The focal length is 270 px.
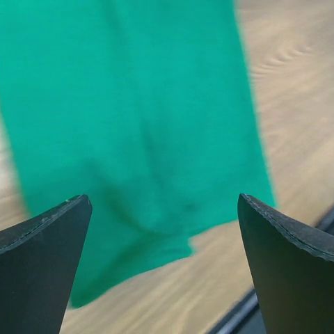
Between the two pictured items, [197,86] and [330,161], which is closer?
[197,86]

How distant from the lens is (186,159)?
0.725ft

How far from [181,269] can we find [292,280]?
14.1 centimetres

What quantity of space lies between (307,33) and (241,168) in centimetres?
20.1

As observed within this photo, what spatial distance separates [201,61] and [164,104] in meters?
0.06

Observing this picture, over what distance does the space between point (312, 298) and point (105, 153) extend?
0.494ft

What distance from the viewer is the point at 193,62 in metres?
0.23

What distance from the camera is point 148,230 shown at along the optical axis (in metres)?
0.20

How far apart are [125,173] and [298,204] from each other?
19.9 cm

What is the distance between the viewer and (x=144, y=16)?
0.695 ft

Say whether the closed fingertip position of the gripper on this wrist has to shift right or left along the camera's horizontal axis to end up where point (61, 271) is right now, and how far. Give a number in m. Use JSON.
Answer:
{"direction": "left", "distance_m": 0.043}

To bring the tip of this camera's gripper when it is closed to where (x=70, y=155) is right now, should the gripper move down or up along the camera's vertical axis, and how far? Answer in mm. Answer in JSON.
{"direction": "up", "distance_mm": 26}

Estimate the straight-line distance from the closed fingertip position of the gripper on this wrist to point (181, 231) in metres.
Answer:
0.07

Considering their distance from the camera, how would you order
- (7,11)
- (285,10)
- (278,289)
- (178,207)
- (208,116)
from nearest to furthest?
(278,289) → (7,11) → (178,207) → (208,116) → (285,10)

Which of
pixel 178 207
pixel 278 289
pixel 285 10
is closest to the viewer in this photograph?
pixel 278 289

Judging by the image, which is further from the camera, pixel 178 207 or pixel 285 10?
pixel 285 10

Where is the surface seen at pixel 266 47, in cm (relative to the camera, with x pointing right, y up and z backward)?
(10.4, 12.5, -28.2)

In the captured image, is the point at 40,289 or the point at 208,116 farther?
the point at 208,116

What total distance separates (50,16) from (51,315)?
174 millimetres

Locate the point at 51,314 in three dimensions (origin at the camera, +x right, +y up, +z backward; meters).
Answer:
(-0.045, -0.057, -0.105)

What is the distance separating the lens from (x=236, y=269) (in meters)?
0.24

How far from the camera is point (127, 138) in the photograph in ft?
0.65

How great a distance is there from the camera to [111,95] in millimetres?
195

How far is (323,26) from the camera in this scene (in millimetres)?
336

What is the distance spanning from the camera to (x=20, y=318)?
84mm

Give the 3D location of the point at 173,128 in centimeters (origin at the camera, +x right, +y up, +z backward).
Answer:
(0.5, 3.1, -21.8)

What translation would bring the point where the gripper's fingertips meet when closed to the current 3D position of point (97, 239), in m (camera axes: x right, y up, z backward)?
(-0.045, -0.030, -0.033)
